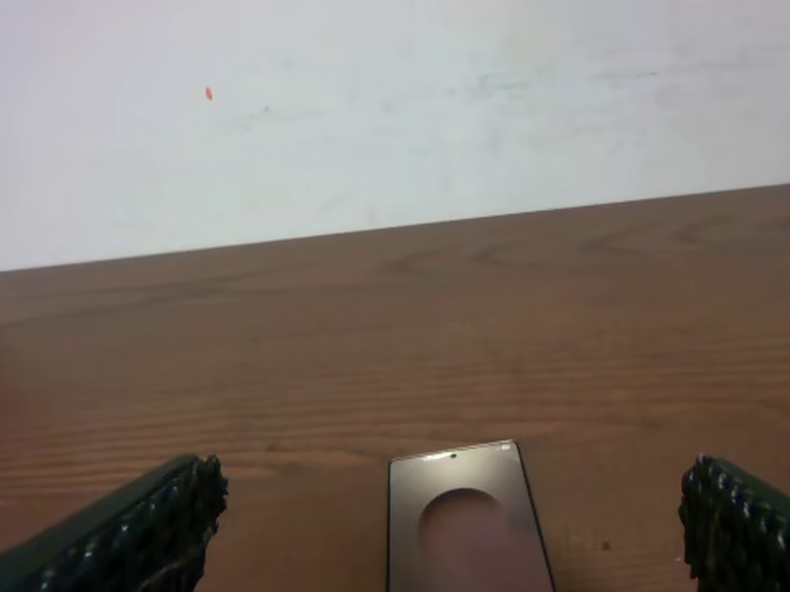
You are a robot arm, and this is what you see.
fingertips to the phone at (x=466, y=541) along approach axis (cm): 11.5
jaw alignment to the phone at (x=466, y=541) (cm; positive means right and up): (0.7, -15.6)
